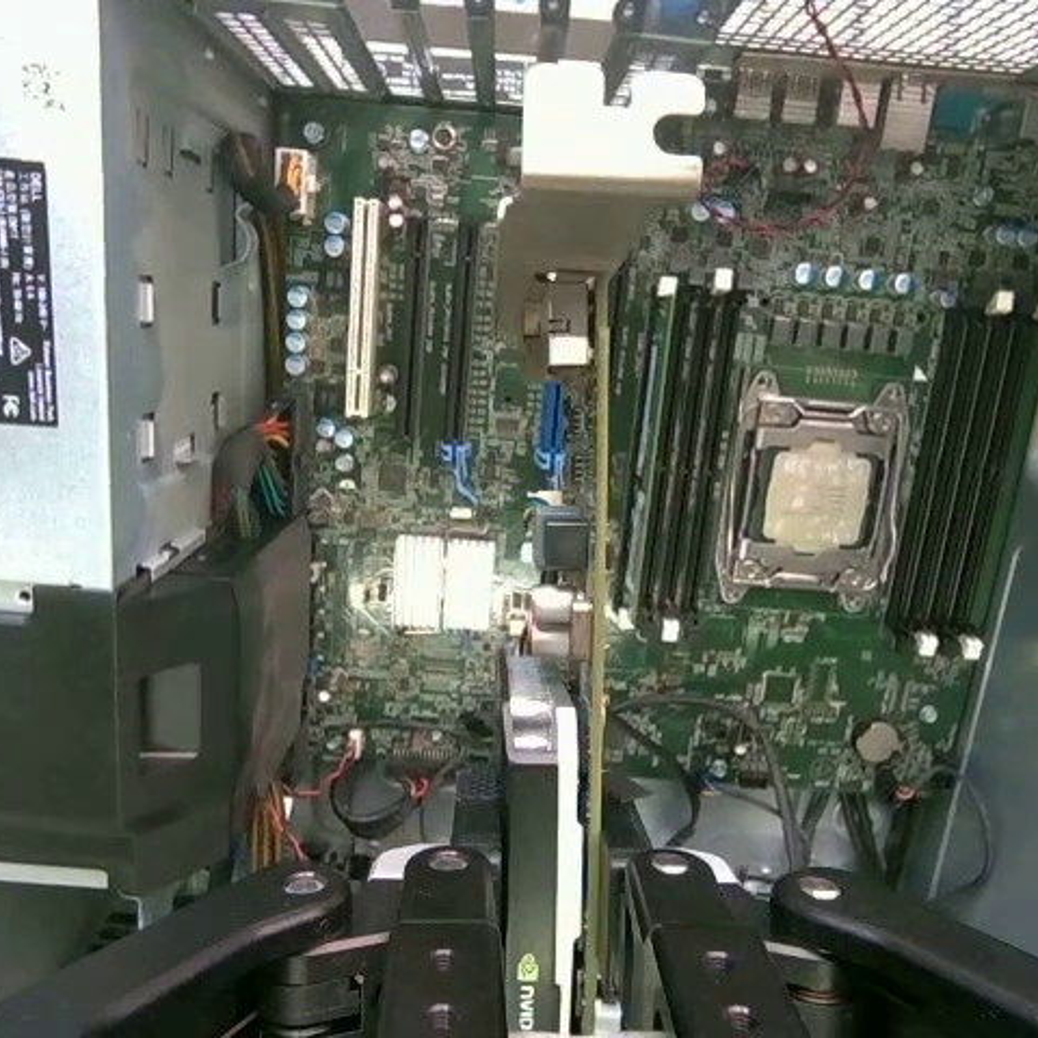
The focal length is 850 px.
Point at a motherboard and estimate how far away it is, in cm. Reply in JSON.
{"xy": [824, 325], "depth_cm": 35.2}
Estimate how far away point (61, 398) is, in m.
0.217
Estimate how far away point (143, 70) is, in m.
0.222
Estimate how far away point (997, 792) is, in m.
0.369
